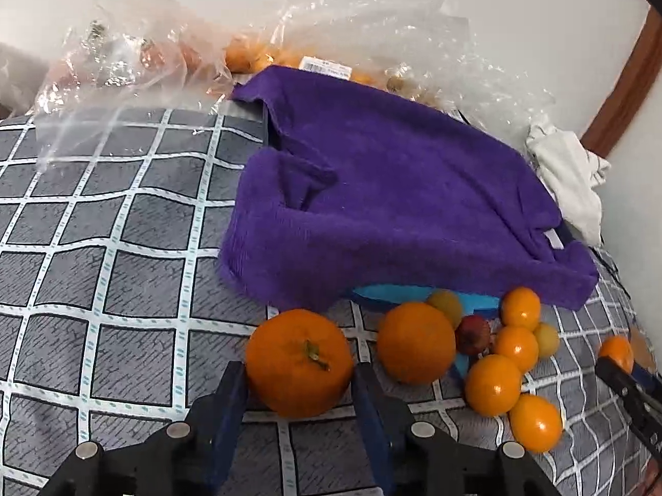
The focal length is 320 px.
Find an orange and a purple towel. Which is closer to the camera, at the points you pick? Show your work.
Orange: pixel (298, 356), depth ≈ 10.4 cm
Purple towel: pixel (375, 188), depth ≈ 21.4 cm
Compare the depths: 10.4 < 21.4
Closer: orange
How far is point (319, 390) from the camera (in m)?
0.100
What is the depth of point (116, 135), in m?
0.183
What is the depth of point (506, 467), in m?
0.056
